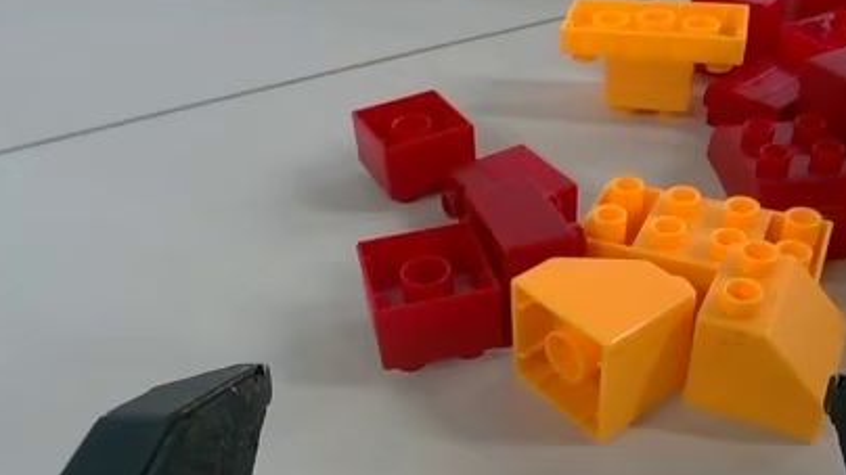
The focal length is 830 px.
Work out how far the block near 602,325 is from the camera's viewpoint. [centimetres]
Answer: 17.2 cm
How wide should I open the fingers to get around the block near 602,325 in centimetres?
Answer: 3.9 cm
